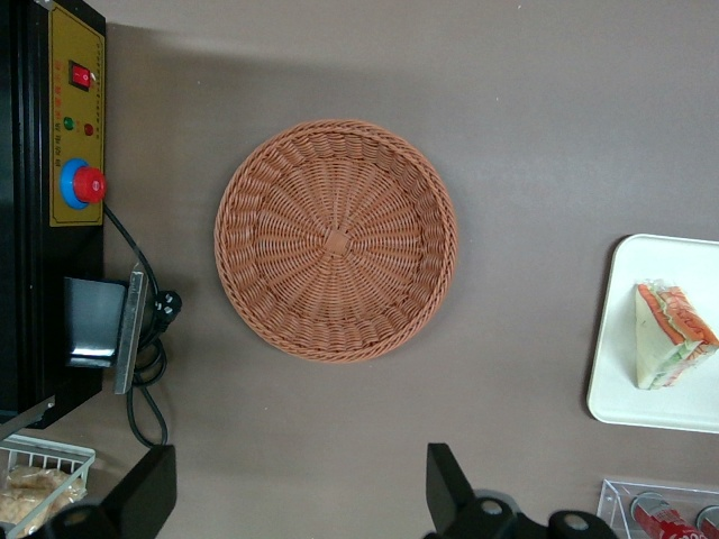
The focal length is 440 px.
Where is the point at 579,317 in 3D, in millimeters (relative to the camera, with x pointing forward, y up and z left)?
(589, -57, -294)

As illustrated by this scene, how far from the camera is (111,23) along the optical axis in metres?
0.536

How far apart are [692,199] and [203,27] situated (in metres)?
0.665

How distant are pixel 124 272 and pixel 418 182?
403mm

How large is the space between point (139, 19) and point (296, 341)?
17.50 inches

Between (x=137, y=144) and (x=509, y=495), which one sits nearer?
(x=137, y=144)

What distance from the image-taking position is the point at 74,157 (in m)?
0.487

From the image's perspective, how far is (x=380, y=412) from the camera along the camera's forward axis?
606 millimetres

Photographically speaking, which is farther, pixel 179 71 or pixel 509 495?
pixel 509 495

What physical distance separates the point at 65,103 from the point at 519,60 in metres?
0.529

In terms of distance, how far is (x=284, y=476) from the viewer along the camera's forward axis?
0.618m

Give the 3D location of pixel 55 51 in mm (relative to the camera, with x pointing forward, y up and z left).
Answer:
(441, 228, 312)

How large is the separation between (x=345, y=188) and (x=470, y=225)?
0.170 metres

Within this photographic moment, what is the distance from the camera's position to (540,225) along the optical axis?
0.572 m

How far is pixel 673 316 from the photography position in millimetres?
523

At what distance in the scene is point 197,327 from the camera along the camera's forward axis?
58.8 centimetres

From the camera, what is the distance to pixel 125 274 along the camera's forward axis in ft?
1.896

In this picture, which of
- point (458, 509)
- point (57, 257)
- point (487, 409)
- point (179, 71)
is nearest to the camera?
point (458, 509)

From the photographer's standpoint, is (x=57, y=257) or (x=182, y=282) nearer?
(x=57, y=257)

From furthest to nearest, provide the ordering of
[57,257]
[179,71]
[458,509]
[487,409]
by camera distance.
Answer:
[487,409], [179,71], [57,257], [458,509]

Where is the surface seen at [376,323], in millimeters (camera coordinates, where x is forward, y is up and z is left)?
(563, -63, -18)

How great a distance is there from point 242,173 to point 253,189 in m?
0.026

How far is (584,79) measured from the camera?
1.797 ft
